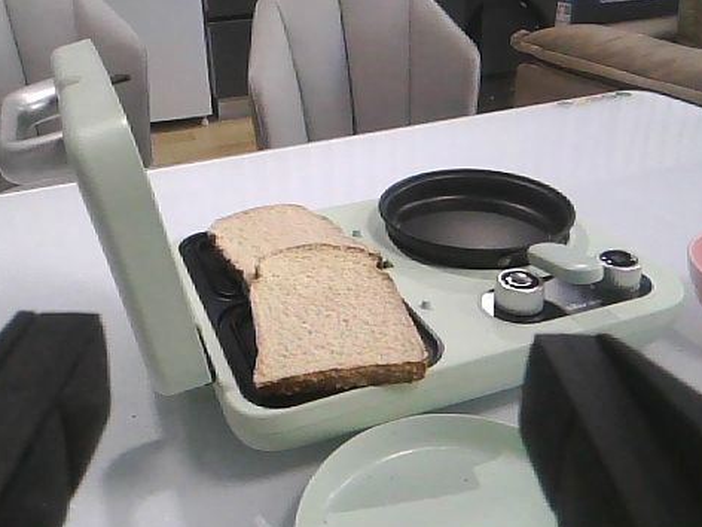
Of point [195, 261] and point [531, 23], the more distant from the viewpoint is point [531, 23].
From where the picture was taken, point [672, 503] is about 3.1 inches away.
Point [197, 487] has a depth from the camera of 18.2 inches.
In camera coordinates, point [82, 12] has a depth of 63.0 inches.
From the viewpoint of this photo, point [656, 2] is 84.7 inches away.
